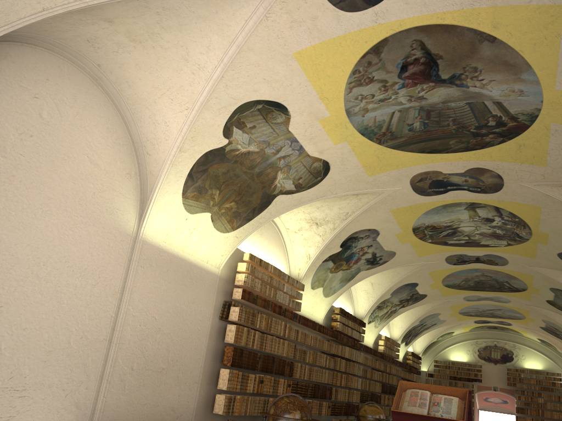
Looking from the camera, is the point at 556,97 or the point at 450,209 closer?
the point at 556,97

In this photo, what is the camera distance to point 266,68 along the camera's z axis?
8.92 metres

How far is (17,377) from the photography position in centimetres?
760

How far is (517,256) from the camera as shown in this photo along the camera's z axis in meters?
18.4

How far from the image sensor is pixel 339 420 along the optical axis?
59.8ft

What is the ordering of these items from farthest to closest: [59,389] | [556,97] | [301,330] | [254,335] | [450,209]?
1. [301,330]
2. [450,209]
3. [254,335]
4. [556,97]
5. [59,389]

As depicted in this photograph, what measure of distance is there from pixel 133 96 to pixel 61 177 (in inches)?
84.8

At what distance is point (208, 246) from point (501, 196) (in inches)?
327

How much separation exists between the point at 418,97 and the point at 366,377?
17025 mm

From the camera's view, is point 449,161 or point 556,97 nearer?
point 556,97

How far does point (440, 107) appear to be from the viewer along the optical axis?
10.2 meters

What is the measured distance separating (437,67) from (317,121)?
274 cm

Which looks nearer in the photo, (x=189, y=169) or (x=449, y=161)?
(x=189, y=169)

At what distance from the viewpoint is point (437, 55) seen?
8685 millimetres

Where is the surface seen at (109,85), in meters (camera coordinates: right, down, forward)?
(-3.27, -2.58, 9.27)

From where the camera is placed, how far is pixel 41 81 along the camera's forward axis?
8.07 meters

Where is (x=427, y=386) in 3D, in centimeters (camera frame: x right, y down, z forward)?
(275, 312, 910)

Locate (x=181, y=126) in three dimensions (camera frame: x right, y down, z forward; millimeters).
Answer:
(-1925, -1816, 9457)

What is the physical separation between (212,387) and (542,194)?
995cm

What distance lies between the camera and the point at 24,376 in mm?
7714

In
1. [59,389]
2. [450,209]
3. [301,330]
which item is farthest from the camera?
[301,330]

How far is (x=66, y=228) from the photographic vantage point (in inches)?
333

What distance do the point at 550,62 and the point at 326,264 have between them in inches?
411
